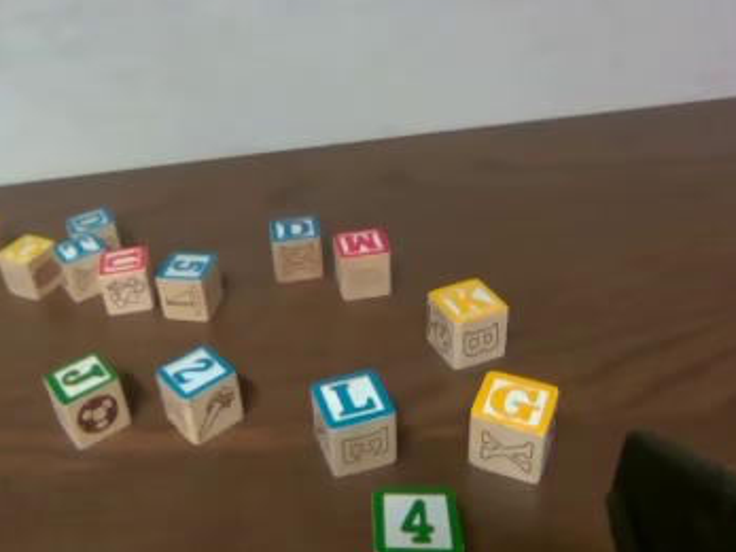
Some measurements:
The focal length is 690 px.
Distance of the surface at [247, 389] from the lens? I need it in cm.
35.7

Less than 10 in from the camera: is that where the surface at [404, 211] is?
no

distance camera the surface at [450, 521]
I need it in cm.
25.5

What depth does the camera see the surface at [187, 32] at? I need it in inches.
21.6

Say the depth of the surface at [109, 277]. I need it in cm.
40.1

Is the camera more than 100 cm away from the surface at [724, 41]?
no

